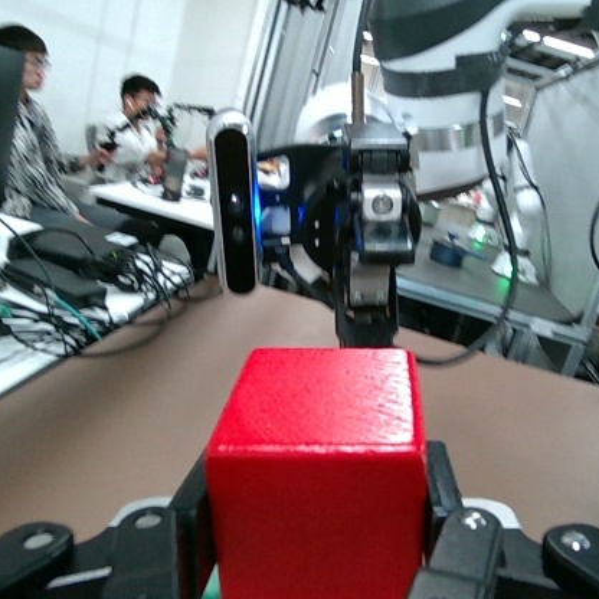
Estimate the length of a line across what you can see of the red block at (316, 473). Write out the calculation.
True size: about 4.8 cm
Endpoints: (206, 473), (425, 473)
Size in the image = 425 - 206 = 219 px
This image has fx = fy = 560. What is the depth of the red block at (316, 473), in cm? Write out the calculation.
Depth = focal length * true size / size in the image = 560 * 4.8 / 219 = 12.3 cm
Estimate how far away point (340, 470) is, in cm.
12.2
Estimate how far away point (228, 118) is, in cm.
29.8
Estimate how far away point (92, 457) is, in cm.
64.5
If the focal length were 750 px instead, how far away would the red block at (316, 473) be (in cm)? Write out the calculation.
Depth = focal length * true size / size in the image = 750 * 4.8 / 219 = 16.4 cm
